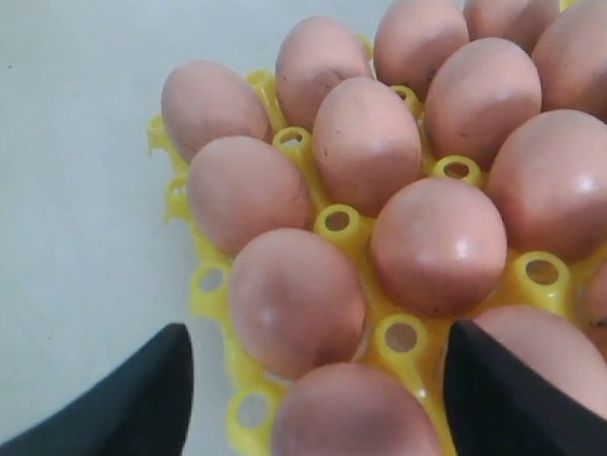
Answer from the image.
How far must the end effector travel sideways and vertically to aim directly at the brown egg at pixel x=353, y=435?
Right: 0.7cm; down: 1.4cm
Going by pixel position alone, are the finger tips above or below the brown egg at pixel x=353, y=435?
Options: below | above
above
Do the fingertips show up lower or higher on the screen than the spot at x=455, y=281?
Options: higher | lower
lower
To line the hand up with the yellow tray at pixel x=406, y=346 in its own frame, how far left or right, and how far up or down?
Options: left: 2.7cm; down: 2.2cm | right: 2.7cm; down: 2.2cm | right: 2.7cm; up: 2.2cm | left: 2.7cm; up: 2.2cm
right: 2.7cm; down: 2.2cm
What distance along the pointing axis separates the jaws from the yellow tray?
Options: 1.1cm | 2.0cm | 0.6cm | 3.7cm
3.7cm
